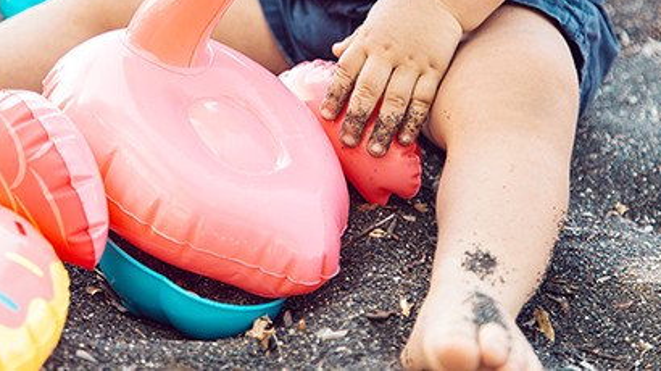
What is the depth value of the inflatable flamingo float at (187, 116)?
Approximately 1063 millimeters
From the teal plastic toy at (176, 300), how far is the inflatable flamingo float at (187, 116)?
Approximately 109 millimeters
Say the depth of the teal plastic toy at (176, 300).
Approximately 1031 millimeters
